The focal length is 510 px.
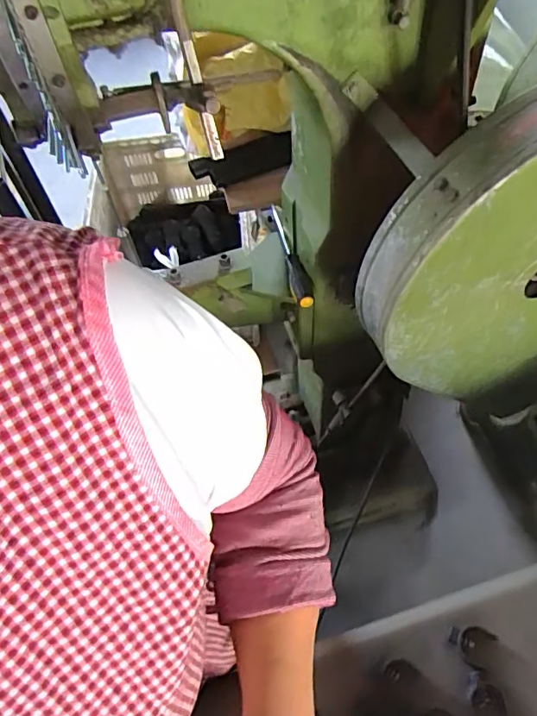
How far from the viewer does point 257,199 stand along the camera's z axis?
103.9 cm

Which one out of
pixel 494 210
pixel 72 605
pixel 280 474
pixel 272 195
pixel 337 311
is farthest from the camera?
pixel 272 195

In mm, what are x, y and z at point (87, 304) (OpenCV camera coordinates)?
(-71, -21, 200)

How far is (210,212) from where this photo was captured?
1.847 metres

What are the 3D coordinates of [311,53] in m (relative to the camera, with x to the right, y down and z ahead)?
(0.045, -0.319, 0.534)

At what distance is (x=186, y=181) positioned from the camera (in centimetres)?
189.9

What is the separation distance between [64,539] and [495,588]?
1.897 ft

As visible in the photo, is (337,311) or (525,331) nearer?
(525,331)

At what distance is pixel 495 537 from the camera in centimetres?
135.6

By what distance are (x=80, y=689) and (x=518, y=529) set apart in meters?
1.353

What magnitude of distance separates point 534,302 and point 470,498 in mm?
1004

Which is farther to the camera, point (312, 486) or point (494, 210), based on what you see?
point (494, 210)

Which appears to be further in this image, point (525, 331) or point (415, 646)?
point (525, 331)

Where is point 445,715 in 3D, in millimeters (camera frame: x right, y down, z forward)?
(189, 381, 543)

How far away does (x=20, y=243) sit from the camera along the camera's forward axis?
203mm

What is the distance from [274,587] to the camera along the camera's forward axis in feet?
1.156

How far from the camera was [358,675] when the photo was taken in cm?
56.0

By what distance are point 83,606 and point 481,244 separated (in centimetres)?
45.6

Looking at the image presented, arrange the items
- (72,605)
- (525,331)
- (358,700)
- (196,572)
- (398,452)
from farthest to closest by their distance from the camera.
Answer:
(398,452) → (525,331) → (358,700) → (196,572) → (72,605)

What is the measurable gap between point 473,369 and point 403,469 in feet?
2.517

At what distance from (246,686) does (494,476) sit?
4.246 ft

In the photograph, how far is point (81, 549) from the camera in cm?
21.8

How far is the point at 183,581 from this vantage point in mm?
247
